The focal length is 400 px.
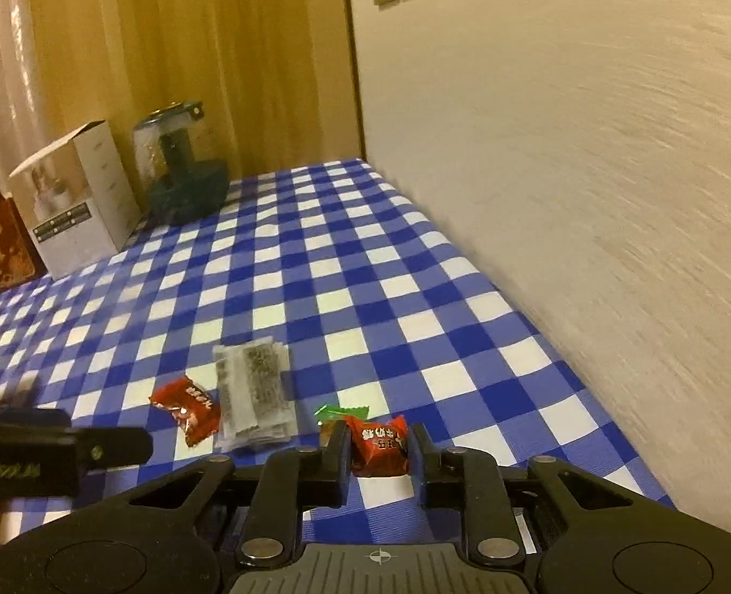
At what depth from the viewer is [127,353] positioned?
0.305 m

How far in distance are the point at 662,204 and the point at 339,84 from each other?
0.559 m

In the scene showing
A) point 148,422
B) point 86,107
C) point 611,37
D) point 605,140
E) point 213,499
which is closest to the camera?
point 213,499

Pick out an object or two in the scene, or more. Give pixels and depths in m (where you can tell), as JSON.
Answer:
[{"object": "green-ended candy", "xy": [341, 413]}, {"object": "small red candy packet", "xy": [381, 445], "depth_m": 0.127}]

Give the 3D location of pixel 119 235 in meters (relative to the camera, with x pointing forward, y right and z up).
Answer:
(0.500, -0.354, 0.096)

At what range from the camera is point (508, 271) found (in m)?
0.300

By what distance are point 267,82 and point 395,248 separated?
14.96 inches

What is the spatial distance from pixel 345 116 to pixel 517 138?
43.7 cm

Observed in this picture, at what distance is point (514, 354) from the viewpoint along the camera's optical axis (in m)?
0.251

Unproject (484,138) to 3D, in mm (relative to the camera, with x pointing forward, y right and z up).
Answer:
(285, 89, 124)

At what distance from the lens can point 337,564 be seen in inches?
1.99

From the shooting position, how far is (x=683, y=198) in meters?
0.128

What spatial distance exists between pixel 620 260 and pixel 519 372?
9.7cm

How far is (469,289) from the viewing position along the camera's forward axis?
0.311 m

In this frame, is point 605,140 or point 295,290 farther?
point 295,290

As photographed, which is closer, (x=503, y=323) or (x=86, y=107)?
(x=503, y=323)

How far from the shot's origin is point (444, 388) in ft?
0.778

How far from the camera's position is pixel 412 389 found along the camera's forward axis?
24.0cm
